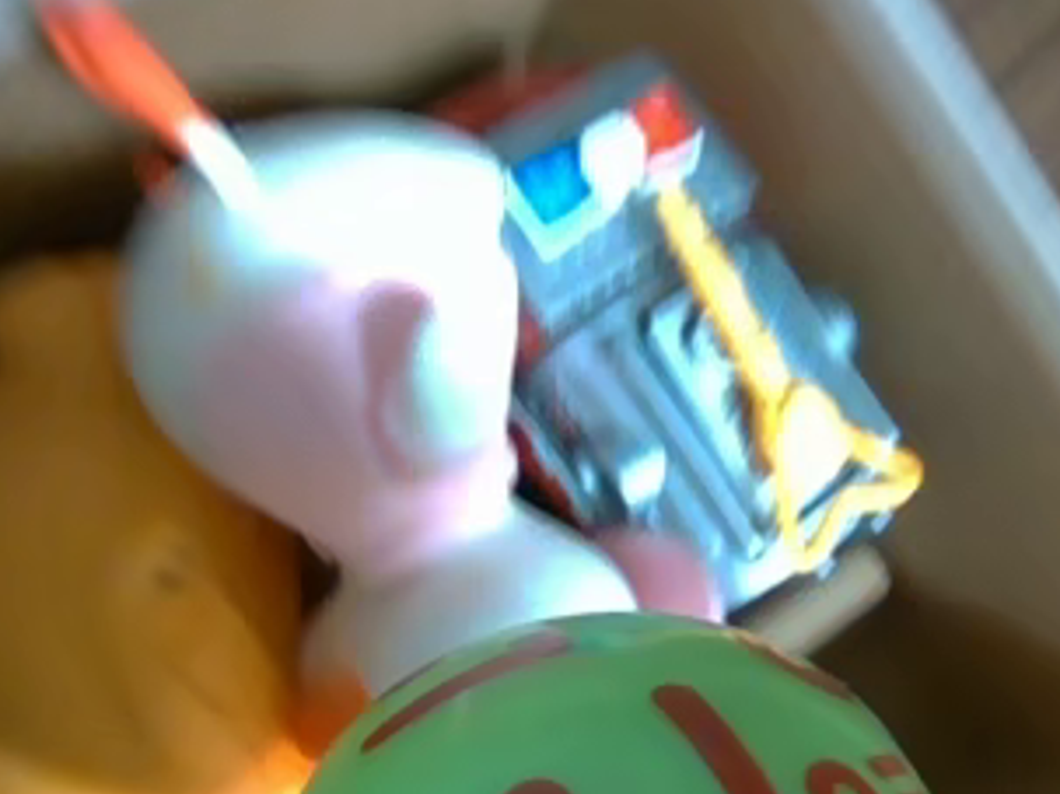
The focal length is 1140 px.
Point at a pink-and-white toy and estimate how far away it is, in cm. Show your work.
Position in the image: (320, 302)
Opposite edges: (159, 424), (502, 250)
Size in the image = sqrt((502 - 159)**2 + (424 - 250)**2) = 385 px
Physical size ~ 5.2 cm
Distance = focal length * physical size / size in the image = 1140 * 5.2 / 385 = 15.4 cm
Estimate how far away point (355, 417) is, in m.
0.145
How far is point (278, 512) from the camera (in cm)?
15.5
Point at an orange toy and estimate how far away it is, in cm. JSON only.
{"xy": [71, 575], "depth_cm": 15.2}
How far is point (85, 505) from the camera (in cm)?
15.2
